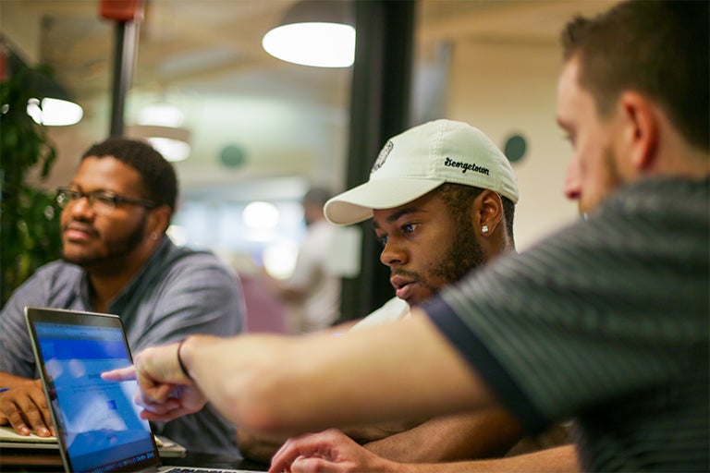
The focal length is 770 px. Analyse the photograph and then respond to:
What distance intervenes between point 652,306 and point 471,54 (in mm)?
5247

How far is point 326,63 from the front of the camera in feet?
12.3

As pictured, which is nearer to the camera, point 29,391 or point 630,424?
point 630,424

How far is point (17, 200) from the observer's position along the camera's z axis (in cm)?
308

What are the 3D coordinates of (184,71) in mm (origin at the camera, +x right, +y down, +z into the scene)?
(-1614, -1562, 7328)

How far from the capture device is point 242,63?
22.3 feet

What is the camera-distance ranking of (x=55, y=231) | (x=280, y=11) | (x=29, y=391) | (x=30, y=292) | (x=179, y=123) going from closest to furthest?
(x=29, y=391) < (x=30, y=292) < (x=55, y=231) < (x=280, y=11) < (x=179, y=123)

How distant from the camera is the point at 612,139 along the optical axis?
82cm

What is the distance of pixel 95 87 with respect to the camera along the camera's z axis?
5.18 m

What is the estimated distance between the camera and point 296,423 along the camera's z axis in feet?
2.59

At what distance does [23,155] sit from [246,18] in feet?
9.73

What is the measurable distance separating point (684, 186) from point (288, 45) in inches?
120

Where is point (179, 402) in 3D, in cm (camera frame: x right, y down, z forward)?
(-26, 24, 113)

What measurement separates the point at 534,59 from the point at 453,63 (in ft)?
1.95

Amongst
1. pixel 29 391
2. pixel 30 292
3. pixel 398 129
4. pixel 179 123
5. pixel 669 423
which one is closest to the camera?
pixel 669 423

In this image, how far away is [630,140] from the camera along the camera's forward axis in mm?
805

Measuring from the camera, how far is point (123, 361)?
1.39m

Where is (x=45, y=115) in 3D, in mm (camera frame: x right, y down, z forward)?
(-1338, -526, 3352)

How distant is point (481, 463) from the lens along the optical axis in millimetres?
1263

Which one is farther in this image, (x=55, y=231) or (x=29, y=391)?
(x=55, y=231)

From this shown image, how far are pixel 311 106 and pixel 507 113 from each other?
3.54 metres

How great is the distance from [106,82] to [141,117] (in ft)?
3.22

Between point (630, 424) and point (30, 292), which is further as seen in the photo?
point (30, 292)
